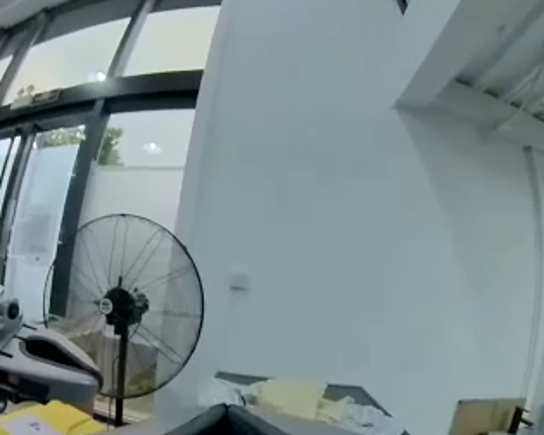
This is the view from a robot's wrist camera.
Given 3 ft, is the spot at (x=318, y=289) nearer the camera than that?

No

How far apart, point to point, are the spot at (x=253, y=252) and the spot at (x=216, y=304)? Measure in feet. Roughly is fine. Reply in plain English.

In the real scene, the spot at (x=253, y=252) and the spot at (x=216, y=304) are separated by 1 ft, point to point.

Which would the camera see as farther away: the spot at (x=372, y=121) or the spot at (x=182, y=61)? Reply in plain English.

Comparing how far the spot at (x=372, y=121) and the spot at (x=182, y=61) are from the camera, the farther is the spot at (x=182, y=61).

What is the depth value of the spot at (x=216, y=304)? Measure in feet. Roughly is fine. Reply in plain English.

Looking through the camera, the spot at (x=216, y=304) is about 4 ft away.

What's the distance to the spot at (x=253, y=252) from the camera position? Measure in feet. Roughly is fine. Reply in plain English.

The spot at (x=253, y=252) appears at a camera distance of 4 ft.

